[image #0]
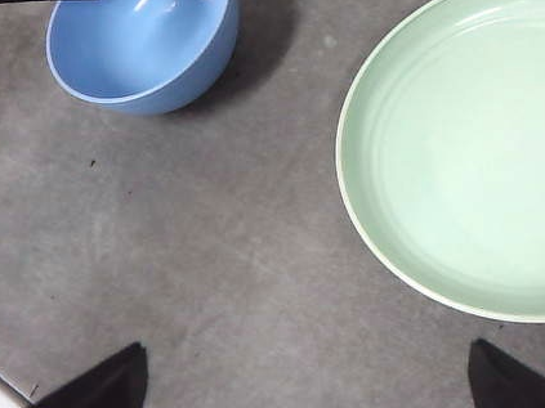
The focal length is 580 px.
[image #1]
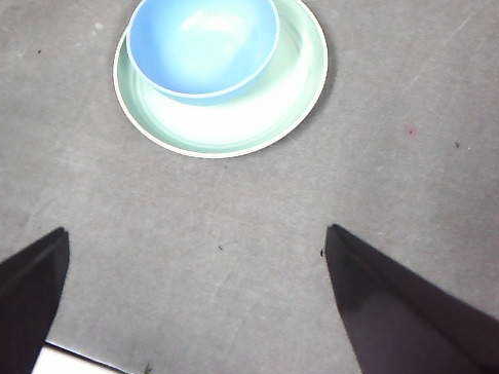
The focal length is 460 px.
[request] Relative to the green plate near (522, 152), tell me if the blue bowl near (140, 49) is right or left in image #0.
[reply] left
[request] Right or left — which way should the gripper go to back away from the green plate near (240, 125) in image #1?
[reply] left
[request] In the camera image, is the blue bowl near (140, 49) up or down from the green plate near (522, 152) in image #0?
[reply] up
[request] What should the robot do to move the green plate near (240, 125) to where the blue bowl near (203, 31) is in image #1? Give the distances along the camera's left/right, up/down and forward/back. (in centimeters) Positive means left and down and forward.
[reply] +3.3, -9.8, +5.4
